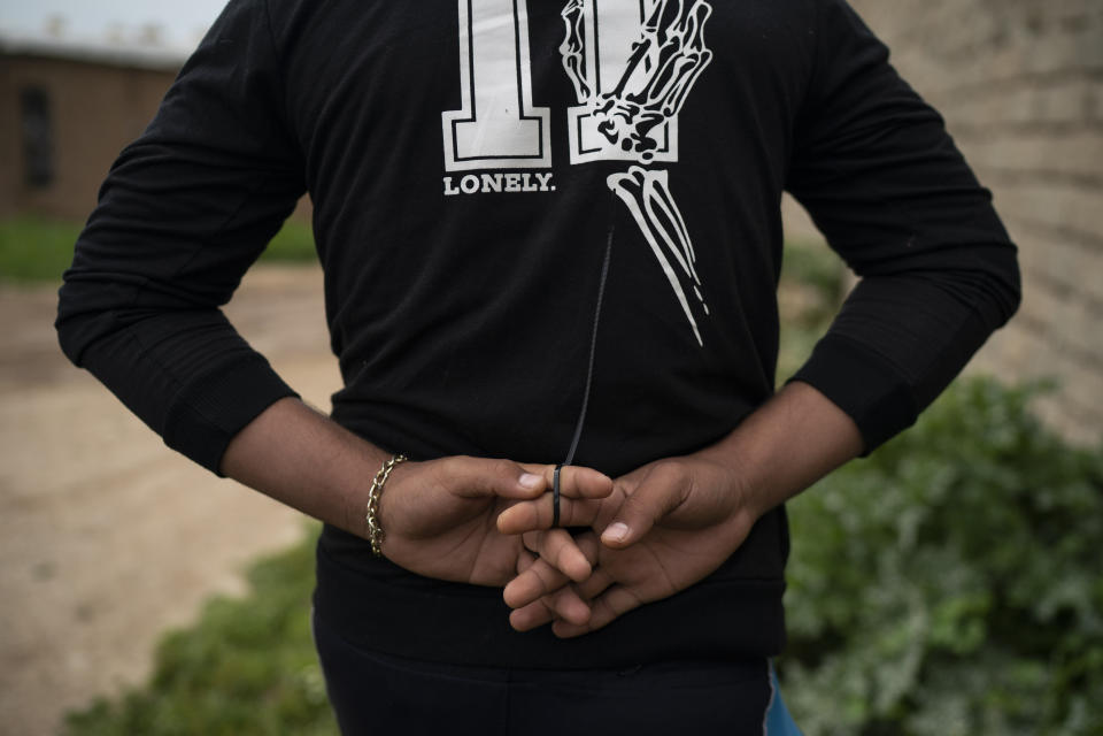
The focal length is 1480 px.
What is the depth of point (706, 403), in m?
1.09
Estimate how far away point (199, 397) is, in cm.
107.4
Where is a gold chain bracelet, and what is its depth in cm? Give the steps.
Position in the image: (375, 504)
Edges: (372, 553), (391, 455)
Size in pixels = √((391 - 372)² + (553 - 455)²) = 100 px
Real size ≈ 7.2 cm
Depth = focal length · real size / size in pixels = 1480 · 7.2 / 100 = 106.6 cm
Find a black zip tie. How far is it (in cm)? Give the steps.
Position in the image: (593, 346)
Edges: (570, 464), (611, 217)
Size in pixels = √((611 - 570)² + (464 - 217)²) = 250 px
Real size ≈ 17.6 cm
Depth = focal length · real size / size in pixels = 1480 · 17.6 / 250 = 104.2 cm
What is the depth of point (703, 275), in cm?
107.1
